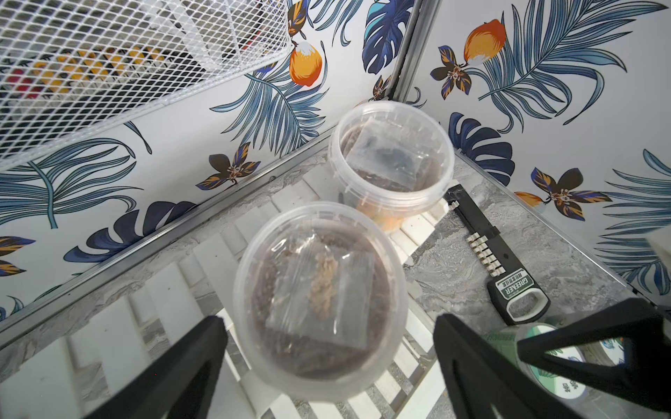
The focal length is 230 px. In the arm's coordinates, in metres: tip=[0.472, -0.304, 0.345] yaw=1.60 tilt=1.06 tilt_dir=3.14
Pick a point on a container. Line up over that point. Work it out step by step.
Container: at (390, 147)
Going straight down, the gripper lands at: (317, 355)
Error right in the image: about 0.032 m
Error up in the image: about 0.085 m
Image right, in the arm's axes = (cos(yaw), sin(yaw)) = (cos(1.60), sin(1.60)) = (-0.029, 1.000)
Image up, in the arm's axes = (-sin(yaw), cos(yaw)) = (-1.000, -0.029)
Move = error right * image right + error up * image up = 0.032 * (-0.029, 1.000) + 0.085 * (-1.000, -0.029) = (-0.086, 0.030) m
New position = tip + move = (0.472, -0.304) + (-0.086, 0.030) = (0.386, -0.274) m
Length of the move = sqrt((-0.086)^2 + 0.030^2) = 0.091 m
Lined up already (within 0.02 m)? 0.091 >= 0.02, so no
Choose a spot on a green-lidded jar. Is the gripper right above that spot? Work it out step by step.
Green-lidded jar: at (562, 387)
Going straight down, the gripper lands at: (317, 355)
Error right in the image: about 0.308 m
Error up in the image: about -0.034 m
Image right, in the arm's axes = (cos(yaw), sin(yaw)) = (cos(1.60), sin(1.60)) = (-0.029, 1.000)
Image up, in the arm's axes = (-sin(yaw), cos(yaw)) = (-1.000, -0.029)
Move = error right * image right + error up * image up = 0.308 * (-0.029, 1.000) + (-0.034) * (-1.000, -0.029) = (0.025, 0.309) m
New position = tip + move = (0.472, -0.304) + (0.025, 0.309) = (0.497, 0.005) m
Length of the move = sqrt(0.025^2 + 0.309^2) = 0.310 m
Lined up (within 0.02 m)? 0.310 >= 0.02, so no
